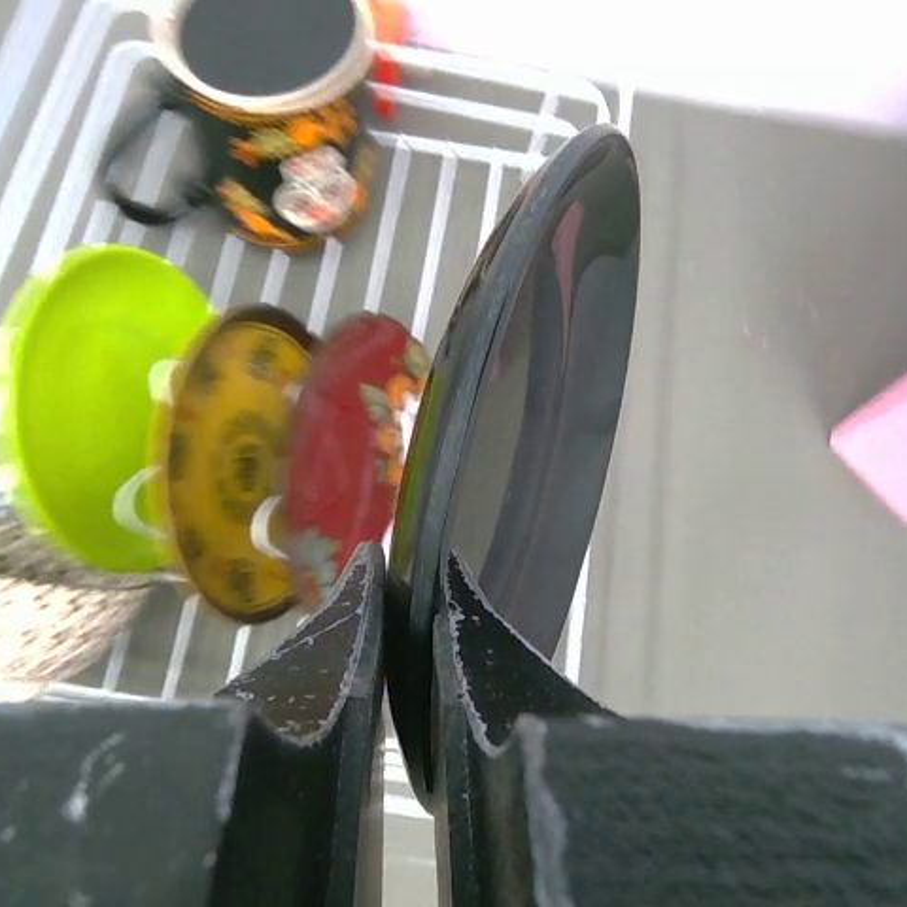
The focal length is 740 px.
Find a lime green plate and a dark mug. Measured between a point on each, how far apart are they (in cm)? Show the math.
Lime green plate: at (85, 329), depth ≈ 32.3 cm
Dark mug: at (271, 102), depth ≈ 34.5 cm
Gap across the image ≈ 13.4 cm
Depth gap = 34.5 − 32.3 = 2.2 cm
Total distance = √(gap across the image² + depth gap²) = √(13.4² + 2.2²) = 13.6 cm
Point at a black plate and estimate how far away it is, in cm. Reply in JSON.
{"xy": [522, 397], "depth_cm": 19.5}
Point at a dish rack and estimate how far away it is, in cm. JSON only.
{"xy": [477, 123], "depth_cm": 51.3}
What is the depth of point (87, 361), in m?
0.325
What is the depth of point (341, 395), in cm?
32.3
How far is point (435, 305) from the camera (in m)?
0.467
